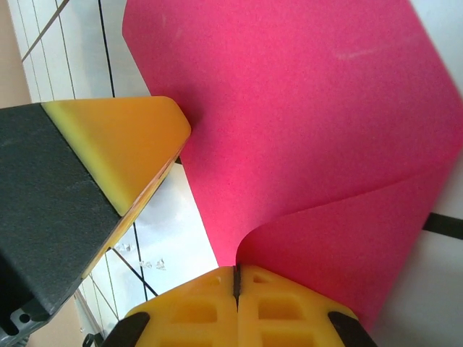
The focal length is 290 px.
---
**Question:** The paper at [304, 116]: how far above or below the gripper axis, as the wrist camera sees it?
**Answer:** 5.4 cm up

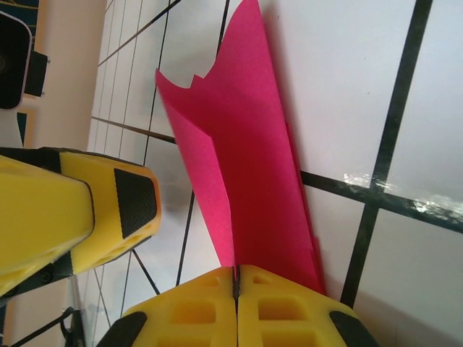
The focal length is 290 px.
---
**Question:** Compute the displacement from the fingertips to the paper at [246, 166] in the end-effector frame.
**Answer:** 0.3 cm to the right, 2.8 cm up and 3.0 cm forward

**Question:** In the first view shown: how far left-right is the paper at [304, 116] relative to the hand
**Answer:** 1.7 cm to the right

